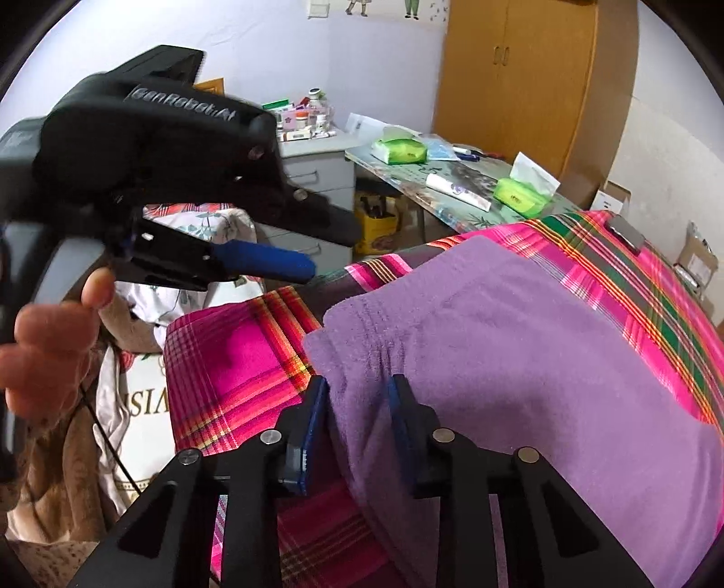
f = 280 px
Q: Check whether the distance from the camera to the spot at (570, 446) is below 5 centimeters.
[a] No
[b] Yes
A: a
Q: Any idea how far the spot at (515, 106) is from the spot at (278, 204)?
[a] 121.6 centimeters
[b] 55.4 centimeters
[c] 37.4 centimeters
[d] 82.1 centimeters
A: a
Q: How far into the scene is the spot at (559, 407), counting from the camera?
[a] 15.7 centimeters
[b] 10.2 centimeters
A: b
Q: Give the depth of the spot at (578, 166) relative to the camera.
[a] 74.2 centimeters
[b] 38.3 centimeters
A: a
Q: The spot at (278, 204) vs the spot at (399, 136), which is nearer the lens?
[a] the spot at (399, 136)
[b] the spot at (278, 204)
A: b
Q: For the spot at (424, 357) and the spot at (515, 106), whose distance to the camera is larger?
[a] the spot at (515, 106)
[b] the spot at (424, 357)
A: a
